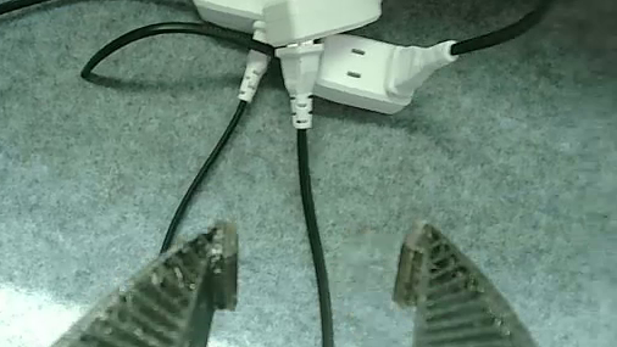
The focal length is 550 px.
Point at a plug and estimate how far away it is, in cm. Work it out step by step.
Location: (367, 74)
Edge pixels: (383, 112), (387, 44)
Span in the image = √((387 - 383)² + (112 - 44)²) = 68 px
Physical span ≈ 3.3 cm
Depth = focal length · physical span / span in the image = 550 · 3.3 / 68 = 26.7 cm
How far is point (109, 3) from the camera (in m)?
0.30
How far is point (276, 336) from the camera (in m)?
0.26
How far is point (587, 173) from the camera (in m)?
0.28
